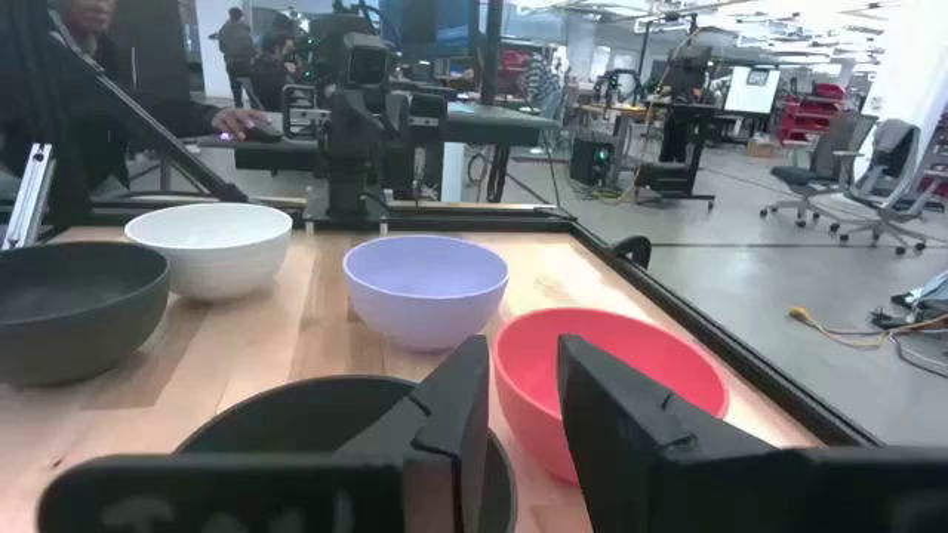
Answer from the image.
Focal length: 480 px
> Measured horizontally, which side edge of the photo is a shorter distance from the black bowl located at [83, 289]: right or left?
Left
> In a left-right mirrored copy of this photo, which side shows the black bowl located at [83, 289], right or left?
Right
